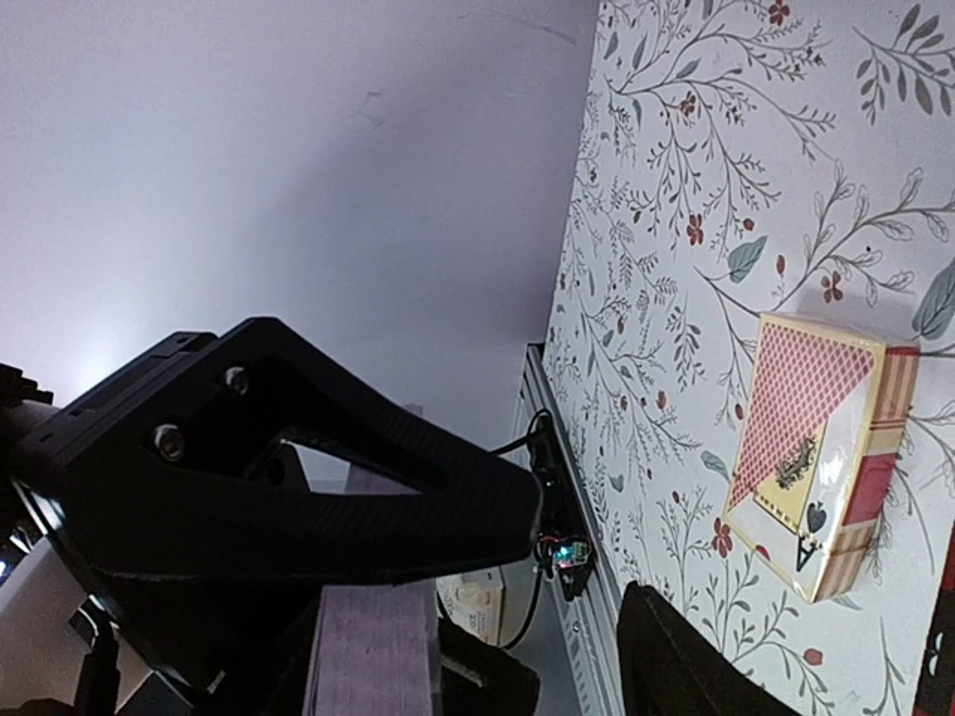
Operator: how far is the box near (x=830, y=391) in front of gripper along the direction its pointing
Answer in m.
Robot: Around 0.057 meters forward.
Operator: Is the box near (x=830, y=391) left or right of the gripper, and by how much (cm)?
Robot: That's 11.2 centimeters right.
